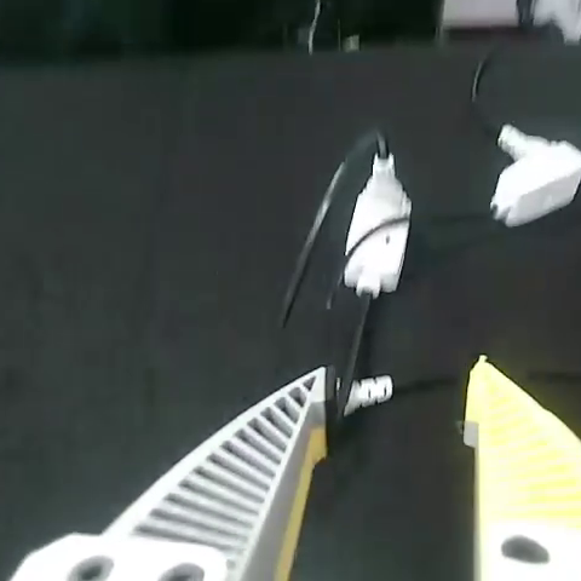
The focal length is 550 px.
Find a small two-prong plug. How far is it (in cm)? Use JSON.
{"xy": [367, 390], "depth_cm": 23.7}
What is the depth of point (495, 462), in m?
0.097
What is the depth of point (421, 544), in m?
0.212
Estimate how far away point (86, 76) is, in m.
0.379
